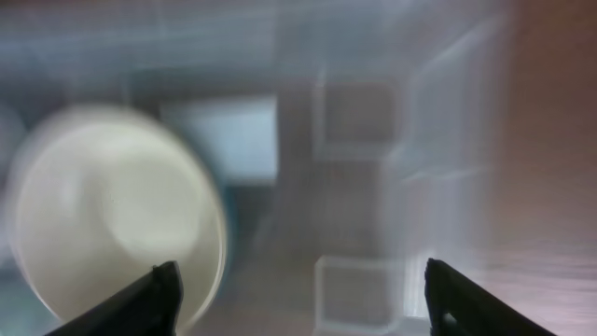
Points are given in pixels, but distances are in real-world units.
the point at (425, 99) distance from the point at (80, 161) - 32 centimeters.
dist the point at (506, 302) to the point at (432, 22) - 24 centimeters.
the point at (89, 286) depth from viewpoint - 29 centimeters.
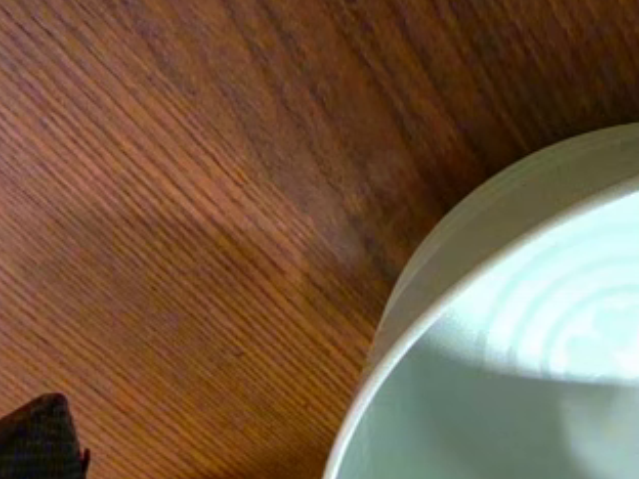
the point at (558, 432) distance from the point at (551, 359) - 2 centimeters.
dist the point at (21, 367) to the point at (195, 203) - 5 centimeters.
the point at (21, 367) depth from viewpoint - 14 centimeters.
